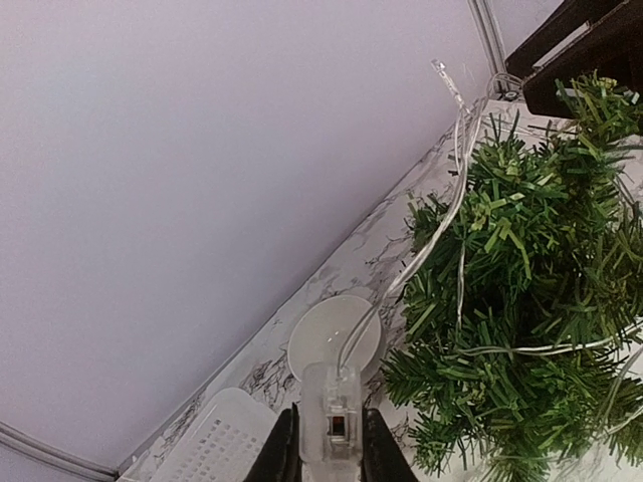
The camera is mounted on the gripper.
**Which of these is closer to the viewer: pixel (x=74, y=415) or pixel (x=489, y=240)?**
pixel (x=489, y=240)

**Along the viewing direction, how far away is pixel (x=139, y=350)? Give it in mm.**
about 447 mm

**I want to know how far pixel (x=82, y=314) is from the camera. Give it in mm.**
about 382 mm

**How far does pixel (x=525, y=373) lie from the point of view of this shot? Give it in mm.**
about 121 mm

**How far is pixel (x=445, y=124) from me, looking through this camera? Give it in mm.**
about 618 mm

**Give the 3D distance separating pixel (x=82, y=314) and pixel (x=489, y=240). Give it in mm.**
about 492 mm

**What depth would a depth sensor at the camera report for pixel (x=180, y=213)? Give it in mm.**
about 418 mm

